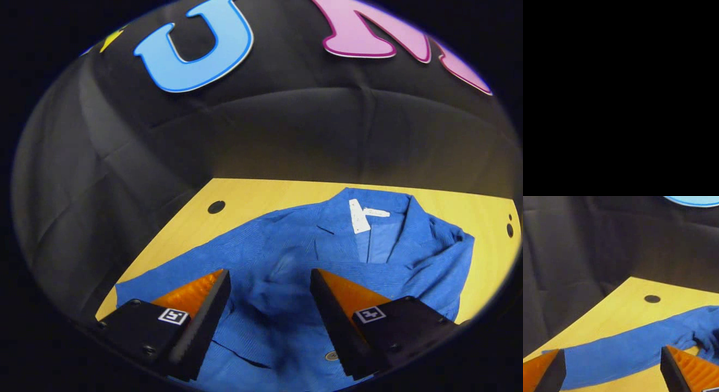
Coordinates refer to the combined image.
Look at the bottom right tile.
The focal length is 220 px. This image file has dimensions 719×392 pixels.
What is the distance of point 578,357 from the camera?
375 millimetres

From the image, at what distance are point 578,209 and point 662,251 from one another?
1.184ft

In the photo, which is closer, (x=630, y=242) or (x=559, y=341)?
(x=559, y=341)

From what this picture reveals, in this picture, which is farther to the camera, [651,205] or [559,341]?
[651,205]

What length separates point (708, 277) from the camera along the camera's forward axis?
679mm

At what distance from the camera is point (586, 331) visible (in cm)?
45.1

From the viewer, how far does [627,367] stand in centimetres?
36.2

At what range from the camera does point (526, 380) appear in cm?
10.1

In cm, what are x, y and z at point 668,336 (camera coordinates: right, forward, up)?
(9.9, 43.5, -10.2)

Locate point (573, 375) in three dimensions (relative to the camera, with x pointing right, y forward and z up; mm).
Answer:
(-76, 337, -160)

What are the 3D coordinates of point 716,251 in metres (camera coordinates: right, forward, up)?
(0.303, 0.617, 0.142)

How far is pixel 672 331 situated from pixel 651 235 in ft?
1.259

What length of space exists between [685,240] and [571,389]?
565 mm

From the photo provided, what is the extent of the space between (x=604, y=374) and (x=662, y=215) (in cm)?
53.5

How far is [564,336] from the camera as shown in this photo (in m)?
0.428

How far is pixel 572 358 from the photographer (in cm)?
37.2

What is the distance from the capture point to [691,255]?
0.660 metres

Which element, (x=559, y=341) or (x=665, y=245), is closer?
(x=559, y=341)

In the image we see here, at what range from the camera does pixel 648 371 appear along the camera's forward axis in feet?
1.169

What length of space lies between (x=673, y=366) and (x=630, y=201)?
63.7cm

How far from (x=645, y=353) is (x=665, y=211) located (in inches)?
18.71
